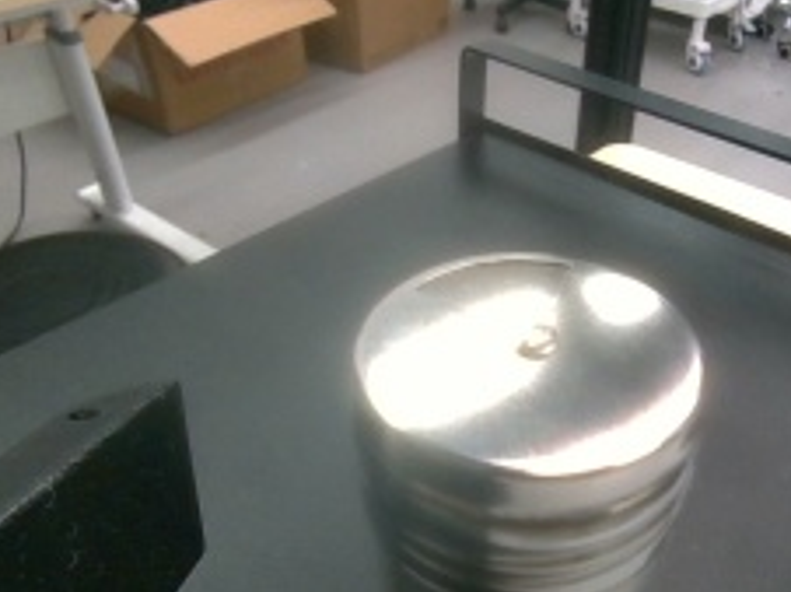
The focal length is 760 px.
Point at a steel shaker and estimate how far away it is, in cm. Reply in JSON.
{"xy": [530, 355], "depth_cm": 8.2}
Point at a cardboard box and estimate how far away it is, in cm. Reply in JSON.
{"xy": [390, 5], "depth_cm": 236.6}
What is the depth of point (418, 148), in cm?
203.5
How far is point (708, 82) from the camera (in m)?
2.430
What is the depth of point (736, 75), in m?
2.486
